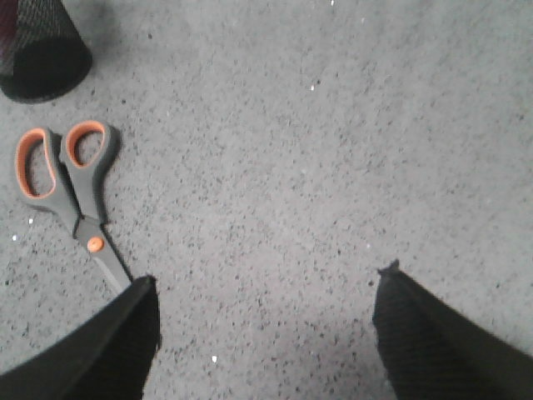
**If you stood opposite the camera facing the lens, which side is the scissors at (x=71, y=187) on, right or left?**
right

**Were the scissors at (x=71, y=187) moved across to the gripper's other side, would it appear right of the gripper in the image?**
yes

